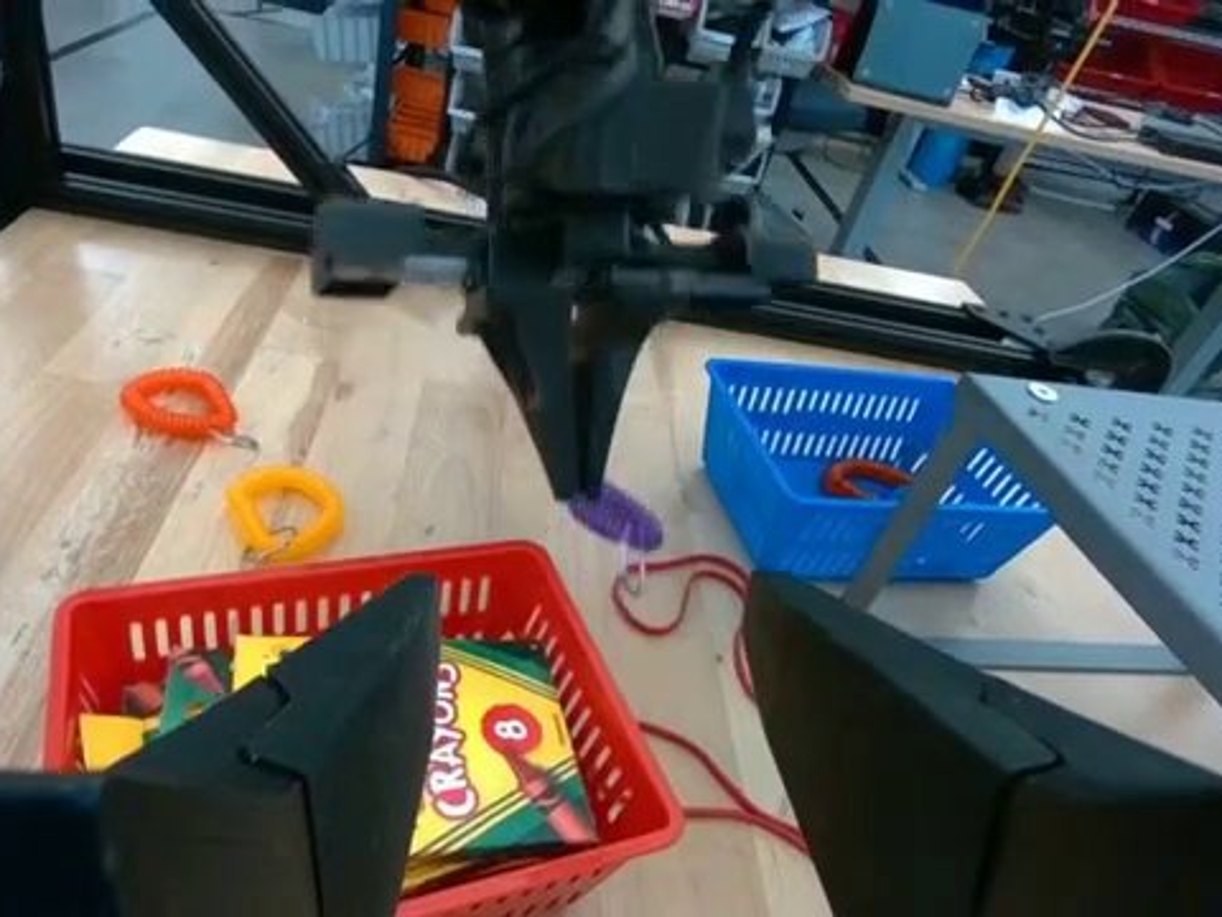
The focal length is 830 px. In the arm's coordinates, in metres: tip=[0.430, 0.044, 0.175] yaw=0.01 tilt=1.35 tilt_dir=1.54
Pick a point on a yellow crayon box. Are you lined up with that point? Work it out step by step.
Yellow crayon box: pixel (469, 742)
Spot straight below the gripper: below the picture
Offset right in the picture: about -0.003 m
Offset up in the picture: about 0.069 m
Picture right, in the arm's axes = (cos(yaw), sin(yaw)) = (cos(0.01), sin(0.01)) = (1.000, 0.010)
Picture up, in the arm's axes = (-sin(yaw), cos(yaw)) = (-0.010, 1.000)
Move = offset right * picture right + offset up * picture up = -0.003 * (1.000, 0.010) + 0.069 * (-0.010, 1.000) = (-0.004, 0.069) m
Target = tip + move = (0.430, 0.044) + (-0.004, 0.069) = (0.426, 0.113) m
Length of the move = sqrt((-0.004)^2 + 0.069^2) = 0.069 m
Lined up (within 0.02 m)? 0.069 >= 0.02, so no
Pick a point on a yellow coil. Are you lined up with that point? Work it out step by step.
Yellow coil: pixel (281, 513)
Spot straight below the gripper: below the picture
Offset right in the picture: about -0.087 m
Offset up in the picture: about 0.207 m
Picture right, in the arm's axes = (cos(yaw), sin(yaw)) = (cos(0.01), sin(0.01)) = (1.000, 0.010)
Picture up, in the arm's axes = (-sin(yaw), cos(yaw)) = (-0.010, 1.000)
Move = offset right * picture right + offset up * picture up = -0.087 * (1.000, 0.010) + 0.207 * (-0.010, 1.000) = (-0.089, 0.206) m
Target = tip + move = (0.430, 0.044) + (-0.089, 0.206) = (0.341, 0.250) m
Length of the move = sqrt((-0.089)^2 + 0.206^2) = 0.224 m
Lined up (within 0.02 m)? 0.224 >= 0.02, so no
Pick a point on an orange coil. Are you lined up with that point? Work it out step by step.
Orange coil: pixel (182, 401)
Spot straight below the gripper: below the picture
Offset right in the picture: about -0.152 m
Offset up in the picture: about 0.276 m
Picture right, in the arm's axes = (cos(yaw), sin(yaw)) = (cos(0.01), sin(0.01)) = (1.000, 0.010)
Picture up, in the arm's axes = (-sin(yaw), cos(yaw)) = (-0.010, 1.000)
Move = offset right * picture right + offset up * picture up = -0.152 * (1.000, 0.010) + 0.276 * (-0.010, 1.000) = (-0.155, 0.274) m
Target = tip + move = (0.430, 0.044) + (-0.155, 0.274) = (0.275, 0.318) m
Length of the move = sqrt((-0.155)^2 + 0.274^2) = 0.315 m
Lined up (within 0.02 m)? 0.315 >= 0.02, so no
